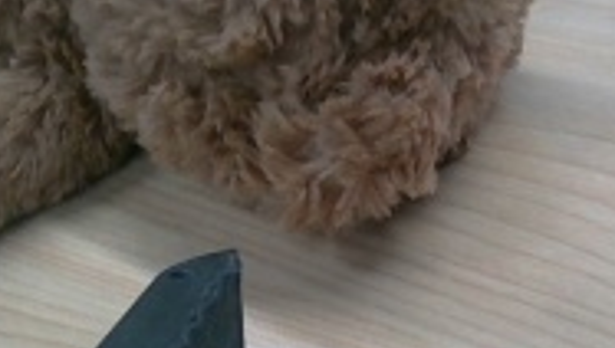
Find how much deeper the spot at pixel (50,67) is than the spot at pixel (541,310) in this image. Give it in centimeters.

6.4cm

